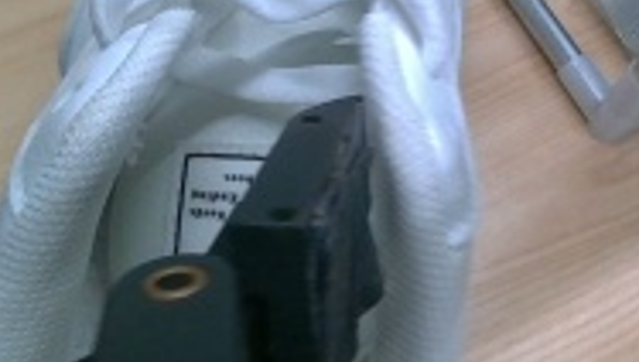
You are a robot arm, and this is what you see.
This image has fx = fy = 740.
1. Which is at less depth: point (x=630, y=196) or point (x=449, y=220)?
Point (x=449, y=220).
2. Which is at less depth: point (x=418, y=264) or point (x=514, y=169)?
Point (x=418, y=264).
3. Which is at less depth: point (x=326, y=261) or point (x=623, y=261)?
Point (x=326, y=261).
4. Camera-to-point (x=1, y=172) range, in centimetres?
21.5 cm.
